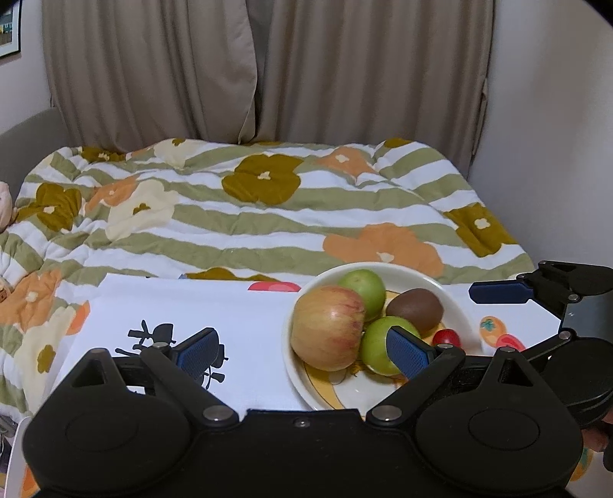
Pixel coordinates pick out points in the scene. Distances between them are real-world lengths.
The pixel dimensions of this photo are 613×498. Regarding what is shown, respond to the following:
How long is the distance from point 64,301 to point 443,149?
5.242ft

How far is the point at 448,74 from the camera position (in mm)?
932

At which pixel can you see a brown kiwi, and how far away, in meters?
(416, 308), 0.270 meters

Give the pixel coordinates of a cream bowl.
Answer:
(383, 268)

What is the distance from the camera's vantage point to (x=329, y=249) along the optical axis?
653mm

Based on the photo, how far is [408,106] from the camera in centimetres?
107.1

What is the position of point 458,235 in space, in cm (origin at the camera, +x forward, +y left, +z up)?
(70.5, -43.4, 8.4)

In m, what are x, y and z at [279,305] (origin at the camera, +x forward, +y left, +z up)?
(0.320, 0.025, -0.044)

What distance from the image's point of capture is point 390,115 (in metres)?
1.11

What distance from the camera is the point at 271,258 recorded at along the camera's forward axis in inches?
25.17

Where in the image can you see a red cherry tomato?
(446, 339)

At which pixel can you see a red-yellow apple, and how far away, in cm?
[328, 328], 21.4 cm

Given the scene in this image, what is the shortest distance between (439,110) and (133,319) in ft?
4.53

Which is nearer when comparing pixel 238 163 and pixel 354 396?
pixel 354 396

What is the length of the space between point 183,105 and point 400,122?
38.65 inches

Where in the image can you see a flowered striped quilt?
[268, 215]

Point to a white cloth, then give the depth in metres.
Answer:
[230,314], 0.306 metres

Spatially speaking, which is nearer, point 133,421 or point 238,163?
point 133,421

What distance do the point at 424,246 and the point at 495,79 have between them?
0.96m

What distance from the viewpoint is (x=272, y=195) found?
812 millimetres

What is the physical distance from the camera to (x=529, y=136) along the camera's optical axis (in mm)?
731

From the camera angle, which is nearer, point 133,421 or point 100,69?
point 133,421

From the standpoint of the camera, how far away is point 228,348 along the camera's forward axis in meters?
0.27
